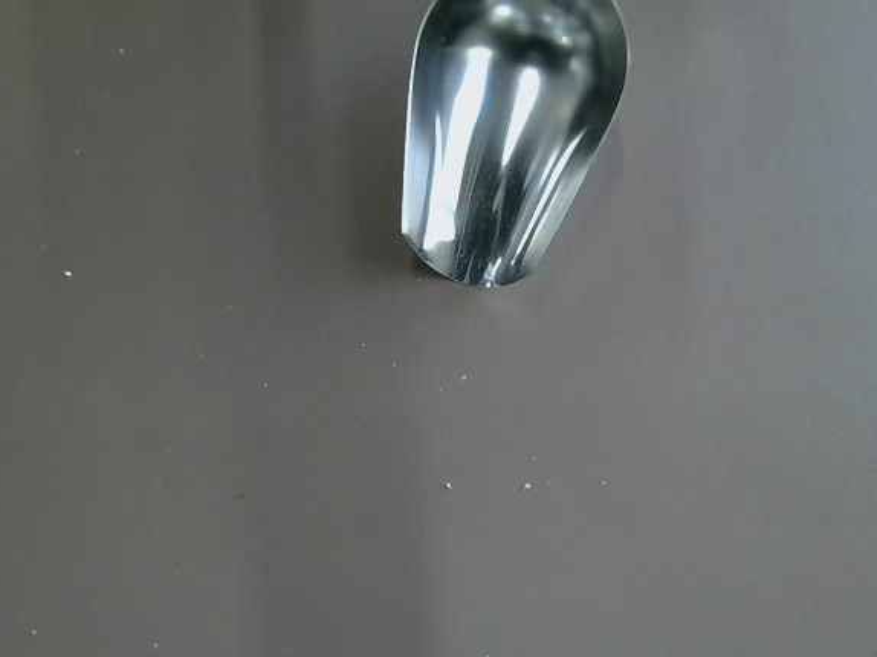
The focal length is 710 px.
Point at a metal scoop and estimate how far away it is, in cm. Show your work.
Location: (515, 87)
Opposite edges: (406, 132), (596, 147)
Size in the image = √((596 - 406)² + (147 - 132)²) = 191 px
Actual size ≈ 8.8 cm
Depth = focal length × actual size / size in the image = 710 × 8.8 / 191 = 32.7 cm
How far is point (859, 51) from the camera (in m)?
0.349
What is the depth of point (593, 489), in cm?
35.3
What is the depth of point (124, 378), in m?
0.366
